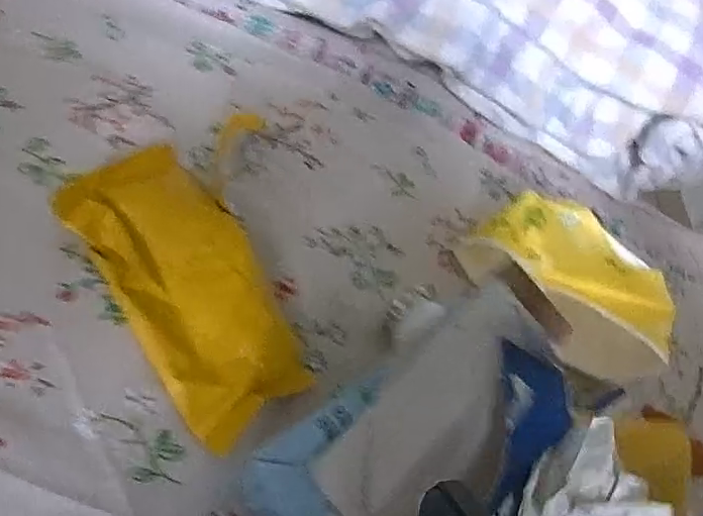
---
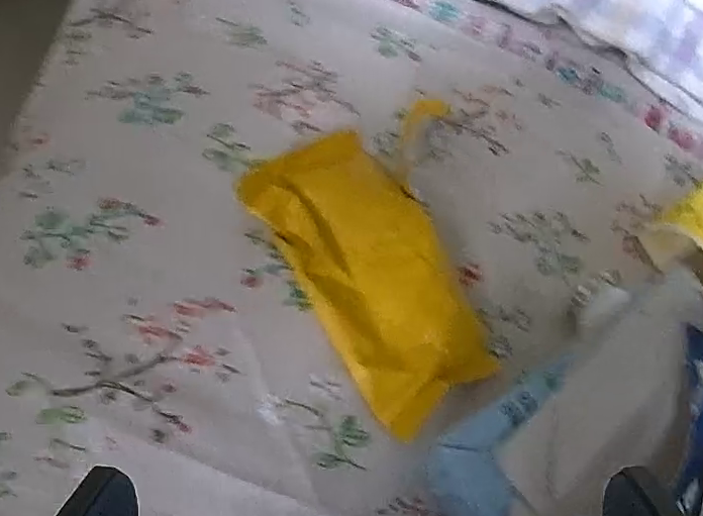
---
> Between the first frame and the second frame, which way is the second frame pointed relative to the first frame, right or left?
Left.
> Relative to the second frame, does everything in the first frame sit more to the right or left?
Left.
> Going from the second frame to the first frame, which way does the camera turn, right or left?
Right.
